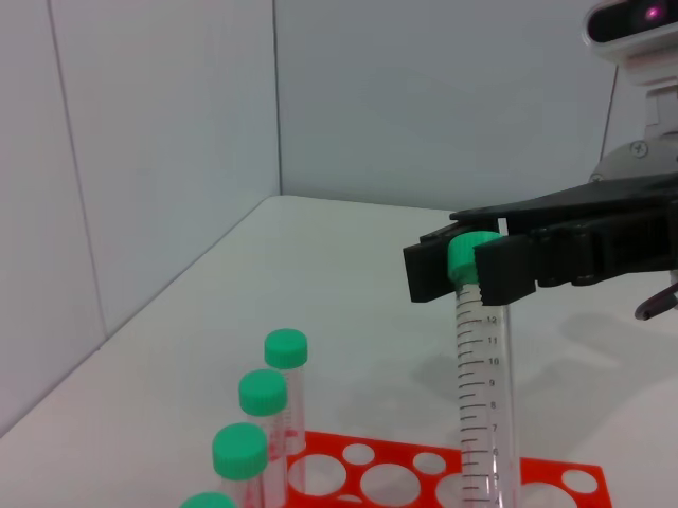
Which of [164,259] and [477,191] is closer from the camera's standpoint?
[164,259]

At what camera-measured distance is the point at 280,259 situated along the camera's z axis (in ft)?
2.174

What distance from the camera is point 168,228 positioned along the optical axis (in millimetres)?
591

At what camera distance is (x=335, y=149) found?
0.810 metres

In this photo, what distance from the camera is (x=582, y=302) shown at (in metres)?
0.591

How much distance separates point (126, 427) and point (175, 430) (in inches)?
1.29

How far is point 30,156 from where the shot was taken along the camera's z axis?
41.3 centimetres

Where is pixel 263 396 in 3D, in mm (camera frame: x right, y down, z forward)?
(-29, 59, 273)

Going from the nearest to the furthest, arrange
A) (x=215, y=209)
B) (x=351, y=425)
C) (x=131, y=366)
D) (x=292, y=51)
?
(x=351, y=425) < (x=131, y=366) < (x=215, y=209) < (x=292, y=51)

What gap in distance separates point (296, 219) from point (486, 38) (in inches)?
11.52

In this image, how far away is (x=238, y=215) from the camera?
74.0 cm

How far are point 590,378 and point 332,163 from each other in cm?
43.7

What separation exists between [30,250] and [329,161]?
0.453 m

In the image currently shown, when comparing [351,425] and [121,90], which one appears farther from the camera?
[121,90]

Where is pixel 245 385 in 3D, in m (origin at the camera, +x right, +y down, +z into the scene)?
(-0.037, 0.056, 0.278)

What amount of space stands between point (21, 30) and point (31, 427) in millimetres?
252

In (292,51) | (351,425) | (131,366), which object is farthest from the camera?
(292,51)

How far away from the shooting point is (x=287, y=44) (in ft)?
2.524

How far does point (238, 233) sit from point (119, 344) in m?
0.236

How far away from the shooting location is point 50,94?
422 mm

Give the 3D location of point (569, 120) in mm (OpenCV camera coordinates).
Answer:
(265, -153, 727)

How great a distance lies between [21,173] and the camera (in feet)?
1.338

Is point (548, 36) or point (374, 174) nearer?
point (548, 36)
